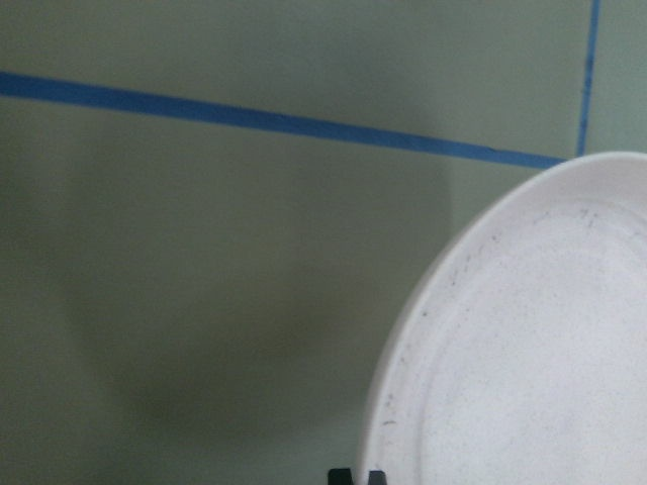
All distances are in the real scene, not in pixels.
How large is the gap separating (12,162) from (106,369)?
0.10 meters

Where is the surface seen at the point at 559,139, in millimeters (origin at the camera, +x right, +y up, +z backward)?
(176, 79, -352)

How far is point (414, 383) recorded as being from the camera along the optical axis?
17.2cm

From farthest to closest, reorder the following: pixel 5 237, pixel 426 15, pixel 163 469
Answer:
pixel 426 15 > pixel 163 469 > pixel 5 237

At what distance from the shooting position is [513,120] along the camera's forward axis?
329 mm

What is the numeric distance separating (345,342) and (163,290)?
109 millimetres

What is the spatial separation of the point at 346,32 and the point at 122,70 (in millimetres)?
123

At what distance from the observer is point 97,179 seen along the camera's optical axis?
214mm

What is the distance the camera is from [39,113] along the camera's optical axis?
0.675 feet

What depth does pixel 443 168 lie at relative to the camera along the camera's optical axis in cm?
30.3

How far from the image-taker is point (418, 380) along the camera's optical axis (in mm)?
173

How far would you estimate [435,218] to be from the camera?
0.30 m

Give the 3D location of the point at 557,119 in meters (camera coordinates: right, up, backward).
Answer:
(0.174, 0.093, -0.349)

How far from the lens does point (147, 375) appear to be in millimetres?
230

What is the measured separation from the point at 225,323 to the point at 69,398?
0.08 meters

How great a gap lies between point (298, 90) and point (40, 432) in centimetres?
20.8

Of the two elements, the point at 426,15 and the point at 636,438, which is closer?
the point at 636,438

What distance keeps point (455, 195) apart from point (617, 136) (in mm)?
179

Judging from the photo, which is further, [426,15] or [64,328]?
[426,15]

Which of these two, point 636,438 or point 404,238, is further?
point 404,238

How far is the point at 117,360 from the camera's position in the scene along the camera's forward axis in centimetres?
22.4

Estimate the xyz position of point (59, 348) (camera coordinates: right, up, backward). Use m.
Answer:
(-0.120, -0.047, -0.212)

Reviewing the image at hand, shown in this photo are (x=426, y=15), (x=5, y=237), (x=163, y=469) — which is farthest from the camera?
(x=426, y=15)
